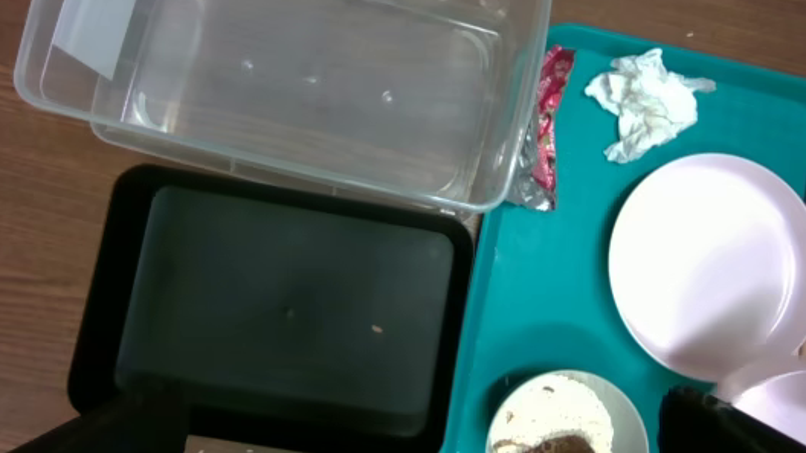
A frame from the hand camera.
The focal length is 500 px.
Horizontally, the white bowl @ x=626, y=443 is offset from the gripper to the right.
With the gripper as reference, the teal tray @ x=544, y=325 sits to the right.
The lateral offset of the black tray @ x=277, y=295 from the gripper fingertips is 119 mm left.
